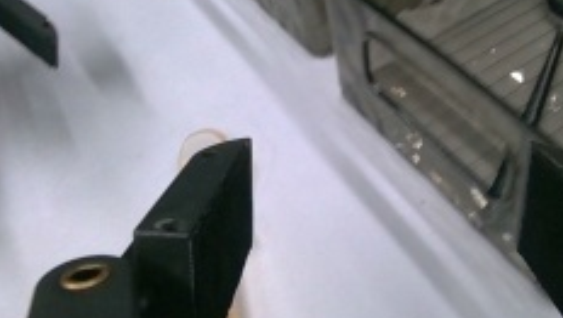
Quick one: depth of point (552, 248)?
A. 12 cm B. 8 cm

B

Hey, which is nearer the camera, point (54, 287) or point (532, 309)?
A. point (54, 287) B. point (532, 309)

A

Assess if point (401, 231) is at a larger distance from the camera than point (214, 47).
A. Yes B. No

B

